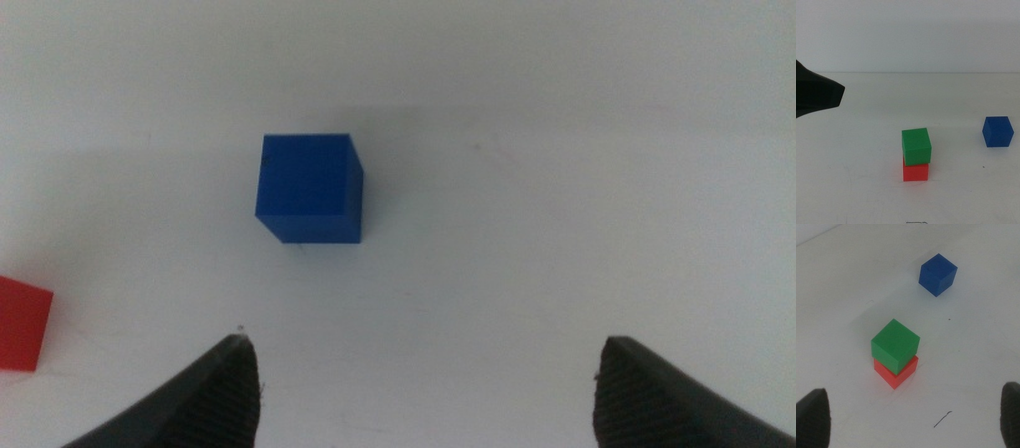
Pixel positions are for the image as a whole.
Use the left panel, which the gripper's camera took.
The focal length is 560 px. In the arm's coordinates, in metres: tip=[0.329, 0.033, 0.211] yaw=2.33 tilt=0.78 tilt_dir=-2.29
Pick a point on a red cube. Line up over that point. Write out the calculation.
Red cube: at (22, 324)
Spot straight below the gripper: (443, 441)
Offset right in the image ≈ -0.242 m
Offset up in the image ≈ 0.062 m
Image right, in the arm's axes = (cos(yaw), sin(yaw)) = (cos(2.33), sin(2.33)) = (-0.688, 0.725)
Image up, in the arm's axes = (-sin(yaw), cos(yaw)) = (-0.725, -0.688)
Move = offset right × image right + offset up × image up = -0.242 × (-0.688, 0.725) + 0.062 × (-0.725, -0.688) = (0.122, -0.218) m
Goal = tip + move = (0.329, 0.033) + (0.122, -0.218) = (0.451, -0.185) m
Length of the move = √(0.122² + (-0.218)²) = 0.250 m
Lined up already (within 0.02 m)? 0.250 ≥ 0.02, so no
